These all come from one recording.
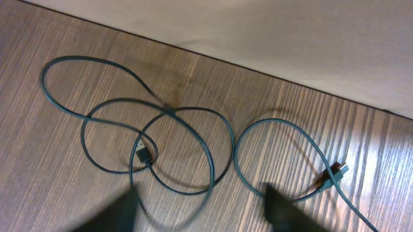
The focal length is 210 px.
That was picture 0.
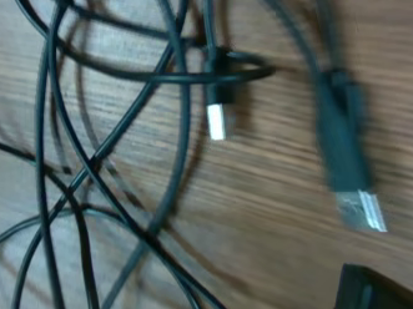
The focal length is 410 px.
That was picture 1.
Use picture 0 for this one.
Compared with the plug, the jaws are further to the right in the image.
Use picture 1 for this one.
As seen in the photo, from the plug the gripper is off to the left.
